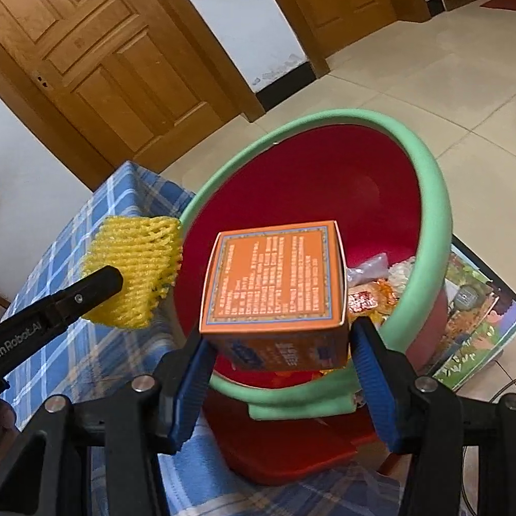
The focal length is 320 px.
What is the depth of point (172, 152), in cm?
171.5
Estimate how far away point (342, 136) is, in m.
0.265
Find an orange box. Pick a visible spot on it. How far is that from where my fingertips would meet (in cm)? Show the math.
Where the fingertips would meet: pixel (285, 331), depth ~ 12.9 cm
Orange box: pixel (274, 307), depth ~ 9.8 cm
Ahead = object depth - fingertip depth = 9.8 - 12.9 = -3.1 cm
Right of the fingertips ~ -0.4 cm
Down from the fingertips ~ -1.6 cm
Distance = sqrt(ahead**2 + right**2 + down**2) = sqrt((-3.1)**2 + (-0.4)**2 + (-1.6)**2) = 3.5 cm
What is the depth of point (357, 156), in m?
0.278
